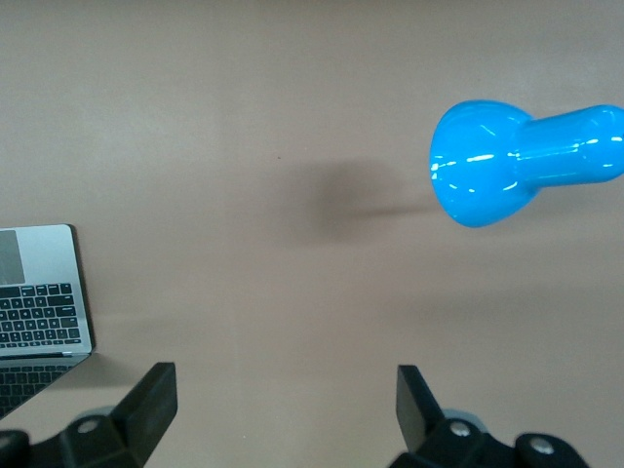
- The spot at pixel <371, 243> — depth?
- 22.9 inches
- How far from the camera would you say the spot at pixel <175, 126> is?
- 21.9 inches
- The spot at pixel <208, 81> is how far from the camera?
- 21.5 inches
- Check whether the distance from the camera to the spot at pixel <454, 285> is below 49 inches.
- yes
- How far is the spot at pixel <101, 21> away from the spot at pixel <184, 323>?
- 18.2 inches
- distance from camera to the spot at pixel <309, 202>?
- 22.5 inches
